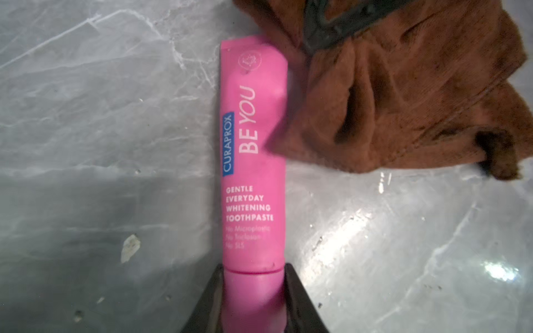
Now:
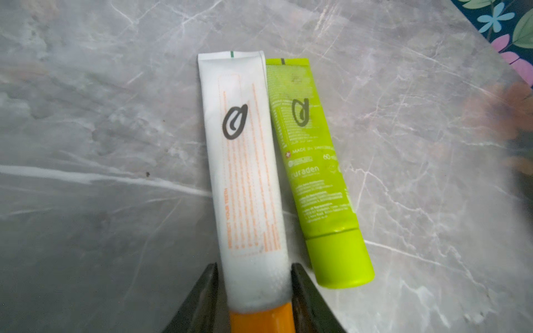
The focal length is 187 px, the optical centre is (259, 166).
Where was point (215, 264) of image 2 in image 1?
moved
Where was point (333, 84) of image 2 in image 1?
out of view
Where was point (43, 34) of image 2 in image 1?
out of view
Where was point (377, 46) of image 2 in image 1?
out of view
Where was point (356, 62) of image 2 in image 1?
out of view
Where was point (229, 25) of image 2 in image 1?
out of view
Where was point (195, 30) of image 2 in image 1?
out of view
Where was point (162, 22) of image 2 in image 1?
out of view
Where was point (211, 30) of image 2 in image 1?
out of view
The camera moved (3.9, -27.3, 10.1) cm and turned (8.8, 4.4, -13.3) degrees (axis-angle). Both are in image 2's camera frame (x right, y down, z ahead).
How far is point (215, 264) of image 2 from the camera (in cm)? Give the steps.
Same point in image 1: it moved, so can't triangulate
Depth by eye ≈ 9.3 cm
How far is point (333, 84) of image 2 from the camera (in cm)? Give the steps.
Same point in image 1: out of view, so can't triangulate
Depth by eye ≈ 15.5 cm
